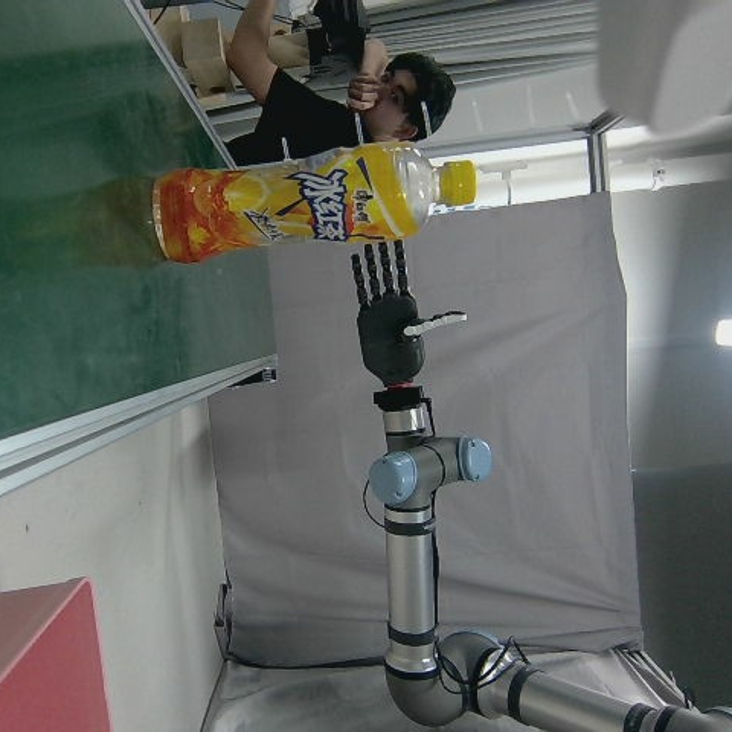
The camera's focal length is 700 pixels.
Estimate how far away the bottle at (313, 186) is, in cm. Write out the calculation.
Actual span ~ 5.3 cm
Opposite edges: (310, 158), (319, 238)
Span in pixels = sqrt((319 - 310)**2 + (238 - 158)**2) = 81 px
Depth = focal length * actual span / span in pixels = 700 * 5.3 / 81 = 45.8 cm
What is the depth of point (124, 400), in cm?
36.9
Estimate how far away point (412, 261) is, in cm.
155.6
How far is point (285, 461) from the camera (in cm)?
161.8
